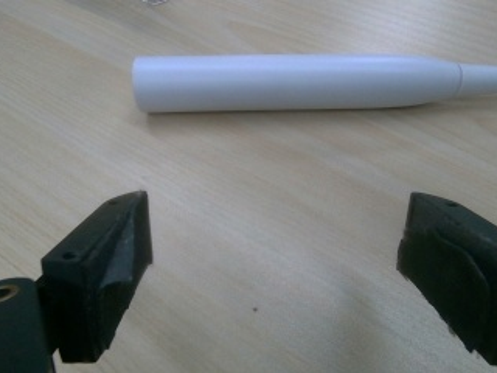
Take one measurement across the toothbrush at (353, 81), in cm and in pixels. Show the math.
Physical span ≈ 2.3 cm
Endpoints: (353, 56), (353, 108)
Span in pixels = 108 - 56 = 52 px
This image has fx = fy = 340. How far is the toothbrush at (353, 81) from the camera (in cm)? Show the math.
Depth = focal length × physical span / span in pixels = 340 × 2.3 / 52 = 15.0 cm
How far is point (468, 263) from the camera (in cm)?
7.0
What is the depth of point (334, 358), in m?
0.11
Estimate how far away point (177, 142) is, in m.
0.16
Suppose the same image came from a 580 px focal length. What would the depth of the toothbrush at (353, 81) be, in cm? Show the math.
Depth = focal length × physical span / span in pixels = 580 × 2.3 / 52 = 25.7 cm
